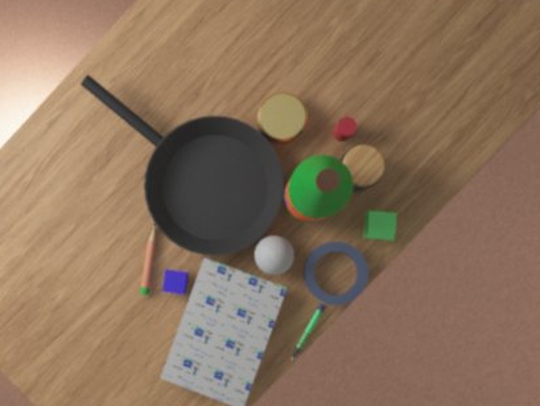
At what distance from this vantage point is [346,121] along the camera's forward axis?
118.0 cm

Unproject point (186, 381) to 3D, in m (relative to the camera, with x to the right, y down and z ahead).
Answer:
(-0.143, 0.306, 1.176)

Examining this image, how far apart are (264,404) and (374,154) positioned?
953 millimetres

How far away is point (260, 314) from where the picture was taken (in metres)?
1.187

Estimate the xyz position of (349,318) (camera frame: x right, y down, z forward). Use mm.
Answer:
(208, 305, 1866)

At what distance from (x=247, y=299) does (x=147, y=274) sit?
0.182 m

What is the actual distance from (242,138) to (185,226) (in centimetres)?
18.5

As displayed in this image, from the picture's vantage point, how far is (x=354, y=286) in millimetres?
1204

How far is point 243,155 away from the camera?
1234 mm

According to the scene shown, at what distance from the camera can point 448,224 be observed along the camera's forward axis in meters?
1.889

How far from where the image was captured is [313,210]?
39.05 inches

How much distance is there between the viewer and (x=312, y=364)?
6.088ft

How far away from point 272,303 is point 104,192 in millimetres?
358

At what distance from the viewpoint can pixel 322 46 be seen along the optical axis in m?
1.254

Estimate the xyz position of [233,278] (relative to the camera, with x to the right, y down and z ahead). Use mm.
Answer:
(-64, 129, 1190)

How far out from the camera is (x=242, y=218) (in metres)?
1.227
